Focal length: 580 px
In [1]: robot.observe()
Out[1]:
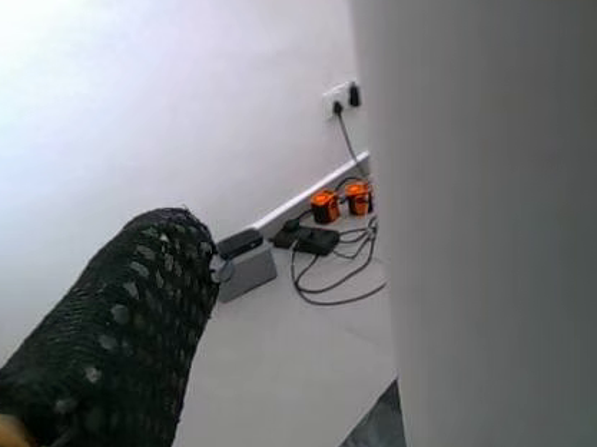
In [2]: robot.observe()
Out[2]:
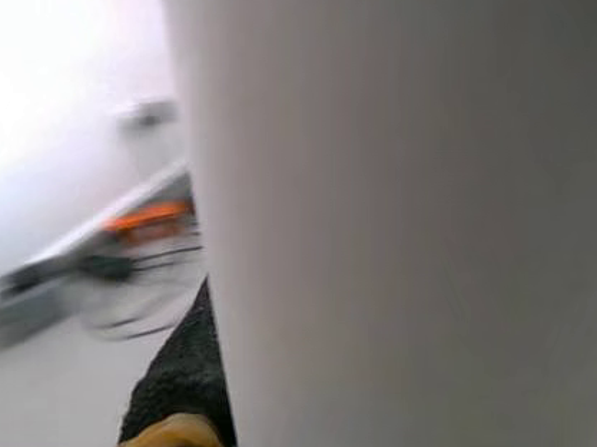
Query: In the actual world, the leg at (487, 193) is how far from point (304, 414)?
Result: 3.5cm.
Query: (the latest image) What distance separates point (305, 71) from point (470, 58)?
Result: 1.4cm.
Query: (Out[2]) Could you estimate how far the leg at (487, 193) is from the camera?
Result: 4.3cm.
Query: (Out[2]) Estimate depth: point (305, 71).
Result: 4.8cm.
